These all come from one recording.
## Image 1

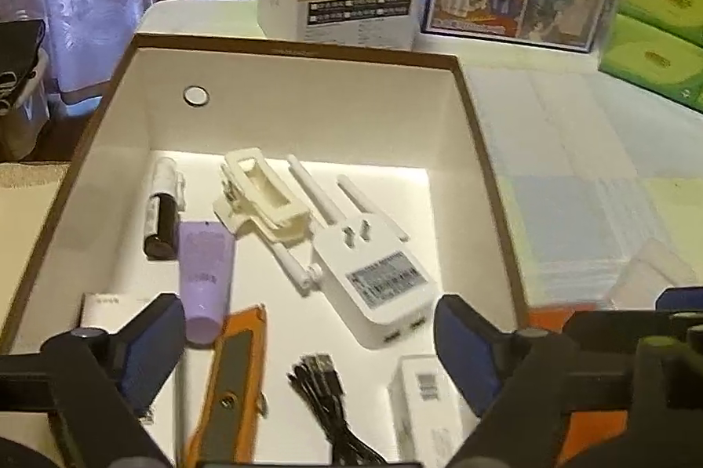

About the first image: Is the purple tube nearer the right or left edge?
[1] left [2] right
1
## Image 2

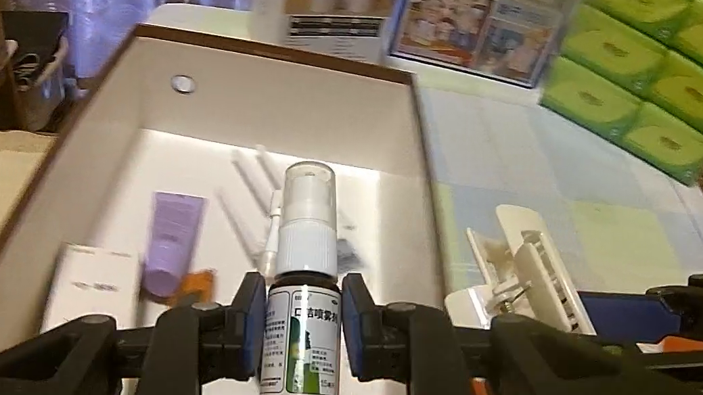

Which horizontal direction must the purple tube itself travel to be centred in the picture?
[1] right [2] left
1
